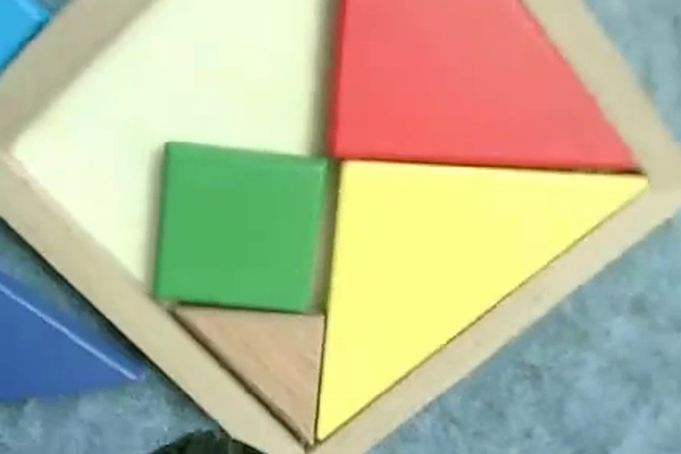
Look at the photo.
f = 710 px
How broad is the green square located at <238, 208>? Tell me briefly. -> I'd put it at 0.035 m.
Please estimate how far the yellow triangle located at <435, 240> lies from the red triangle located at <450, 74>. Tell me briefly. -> 0.035 m
